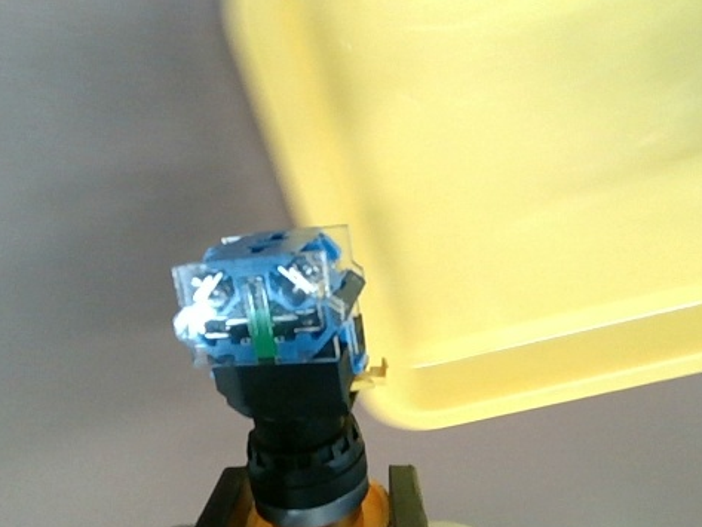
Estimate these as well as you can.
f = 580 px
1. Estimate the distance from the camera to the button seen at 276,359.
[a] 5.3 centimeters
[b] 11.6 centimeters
b
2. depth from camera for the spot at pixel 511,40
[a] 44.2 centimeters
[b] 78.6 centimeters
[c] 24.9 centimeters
c
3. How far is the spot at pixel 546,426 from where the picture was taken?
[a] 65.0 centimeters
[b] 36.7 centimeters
b
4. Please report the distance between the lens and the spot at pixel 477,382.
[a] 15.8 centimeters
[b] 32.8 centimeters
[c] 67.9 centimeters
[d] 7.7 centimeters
b
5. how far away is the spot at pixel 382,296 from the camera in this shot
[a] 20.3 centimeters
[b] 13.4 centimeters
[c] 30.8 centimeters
c
